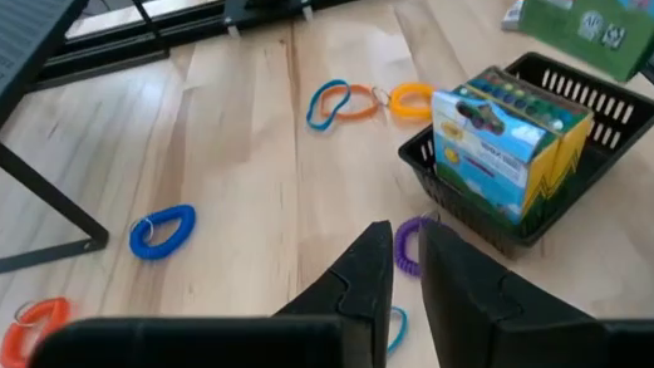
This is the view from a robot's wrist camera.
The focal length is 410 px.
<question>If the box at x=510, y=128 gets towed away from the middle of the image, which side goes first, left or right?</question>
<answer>right</answer>
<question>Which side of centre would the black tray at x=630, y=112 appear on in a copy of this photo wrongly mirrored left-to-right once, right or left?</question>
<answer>left</answer>
